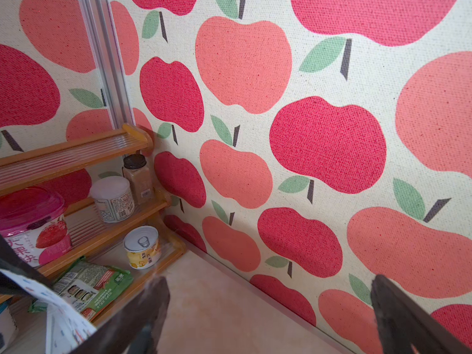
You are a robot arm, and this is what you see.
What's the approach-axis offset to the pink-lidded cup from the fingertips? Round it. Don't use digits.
Twenty centimetres

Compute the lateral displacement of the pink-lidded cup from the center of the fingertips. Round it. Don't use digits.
Thirty-eight centimetres left

